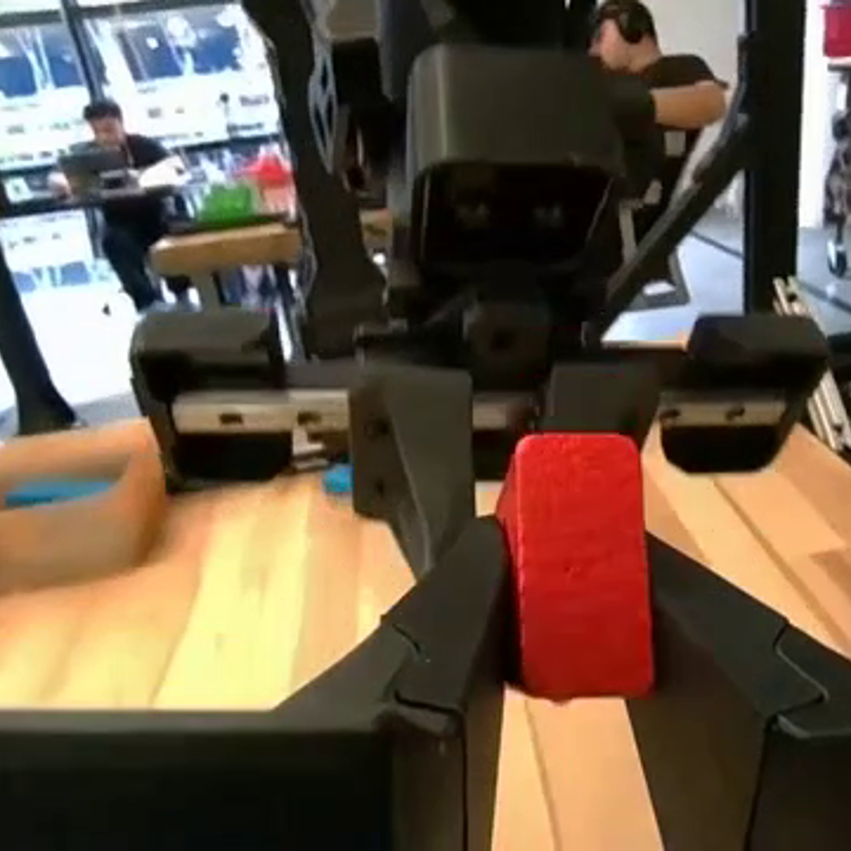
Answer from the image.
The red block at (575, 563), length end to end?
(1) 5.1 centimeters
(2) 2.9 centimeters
2
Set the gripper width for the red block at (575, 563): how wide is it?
1.5 centimeters
